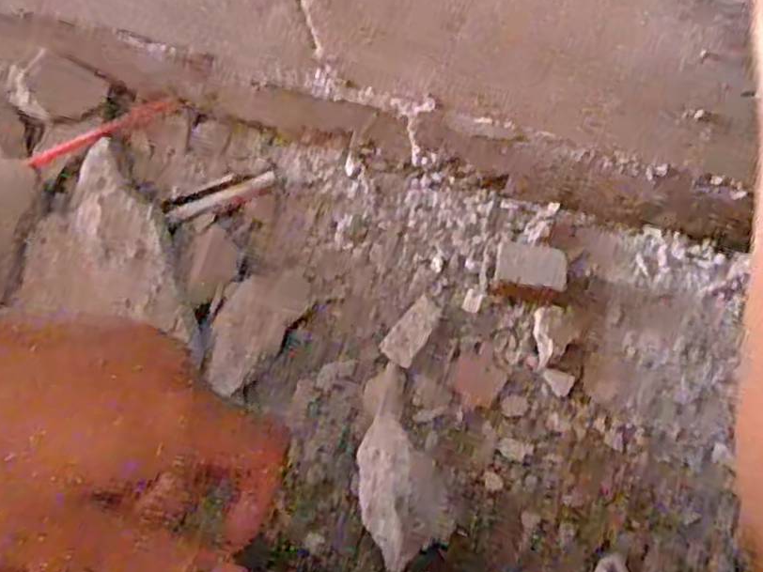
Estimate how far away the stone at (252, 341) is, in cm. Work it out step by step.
Edge pixels: (299, 276), (216, 390)
Real span: about 13.2 cm
Span in pixels = sqrt((299 - 216)^2 + (390 - 276)^2) = 141 px
Focal length: about 700 px
Depth = focal length * real span / span in pixels = 700 * 13.2 / 141 = 65.5 cm
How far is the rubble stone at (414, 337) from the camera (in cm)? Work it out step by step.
Edge pixels: (433, 300), (389, 363)
Real span: about 7.3 cm
Span in pixels = sqrt((433 - 389)^2 + (363 - 300)^2) = 77 px
Depth = focal length * real span / span in pixels = 700 * 7.3 / 77 = 66.4 cm
